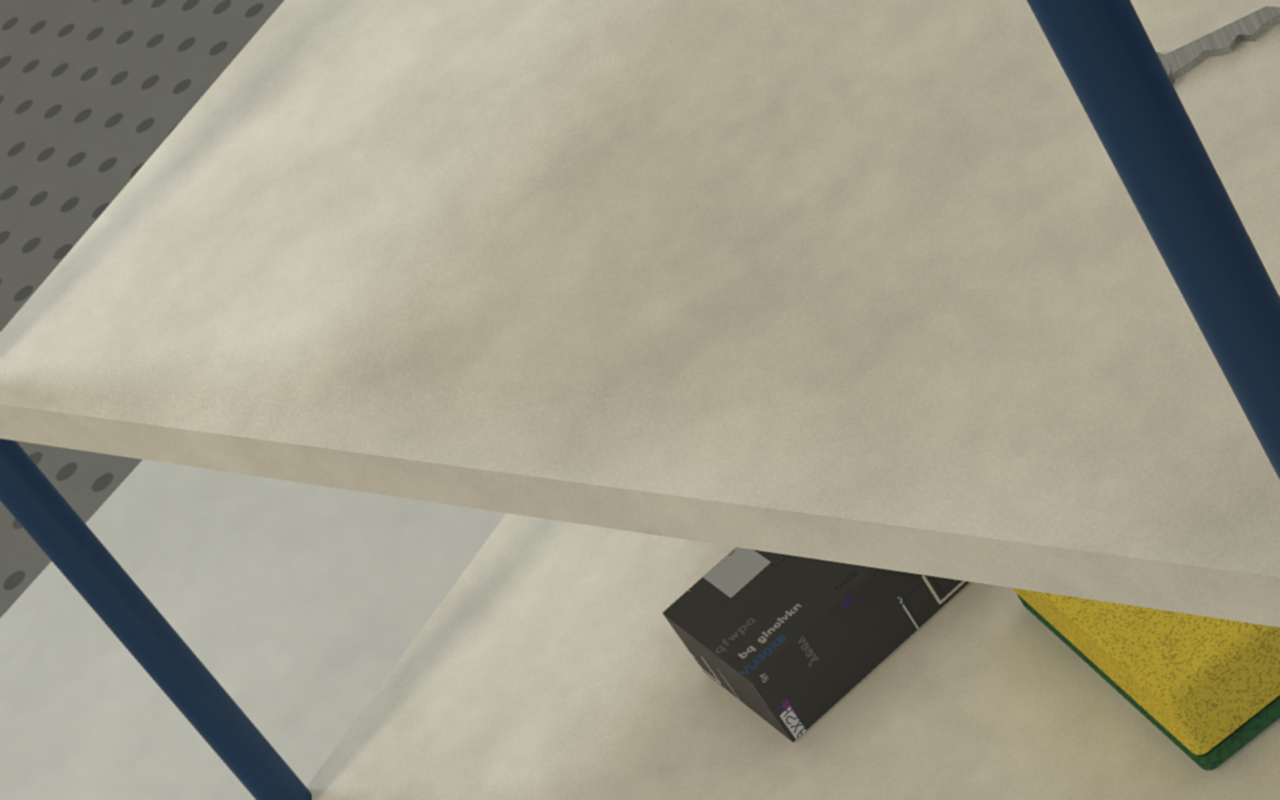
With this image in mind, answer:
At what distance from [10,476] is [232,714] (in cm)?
11.9

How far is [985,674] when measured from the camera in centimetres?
97.0

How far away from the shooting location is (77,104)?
319.5cm

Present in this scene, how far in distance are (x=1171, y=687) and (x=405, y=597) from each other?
36.5 centimetres

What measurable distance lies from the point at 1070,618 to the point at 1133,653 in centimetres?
3.0

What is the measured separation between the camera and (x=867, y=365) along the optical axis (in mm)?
767

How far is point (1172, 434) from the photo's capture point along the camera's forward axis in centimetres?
69.8

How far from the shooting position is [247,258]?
37.27 inches

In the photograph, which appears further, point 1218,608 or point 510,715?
point 510,715

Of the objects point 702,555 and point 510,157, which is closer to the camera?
point 510,157

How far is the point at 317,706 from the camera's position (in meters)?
1.147

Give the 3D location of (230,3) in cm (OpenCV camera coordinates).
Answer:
(-40.0, -38.7, 319.1)

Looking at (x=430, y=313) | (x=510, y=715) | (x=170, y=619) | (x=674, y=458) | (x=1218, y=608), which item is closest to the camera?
(x=1218, y=608)

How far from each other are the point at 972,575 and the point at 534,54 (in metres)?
0.290

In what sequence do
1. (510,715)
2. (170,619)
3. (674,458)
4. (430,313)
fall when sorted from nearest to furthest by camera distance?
(674,458) → (430,313) → (510,715) → (170,619)

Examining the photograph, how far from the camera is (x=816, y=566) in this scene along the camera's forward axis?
3.263 feet

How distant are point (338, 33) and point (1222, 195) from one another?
0.496m

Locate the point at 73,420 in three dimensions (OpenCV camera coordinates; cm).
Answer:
(-16.2, 0.6, 93.4)

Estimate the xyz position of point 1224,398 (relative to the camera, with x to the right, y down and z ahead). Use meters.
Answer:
(0.125, 0.000, 0.698)

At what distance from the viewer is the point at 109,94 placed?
3.176m

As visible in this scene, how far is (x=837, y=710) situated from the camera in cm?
99.0

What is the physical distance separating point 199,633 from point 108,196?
1.857m

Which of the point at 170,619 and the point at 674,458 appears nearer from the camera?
the point at 674,458
